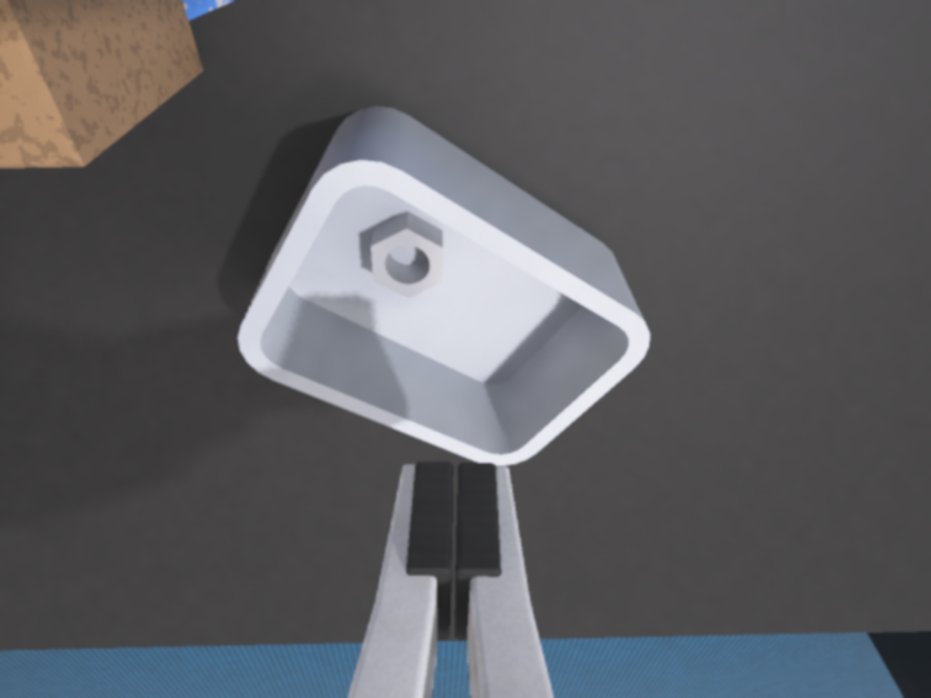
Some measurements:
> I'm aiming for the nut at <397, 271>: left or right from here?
left
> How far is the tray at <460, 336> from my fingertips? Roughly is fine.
8 cm
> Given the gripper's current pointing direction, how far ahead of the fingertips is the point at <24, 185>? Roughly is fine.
7 cm
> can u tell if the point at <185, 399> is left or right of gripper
left
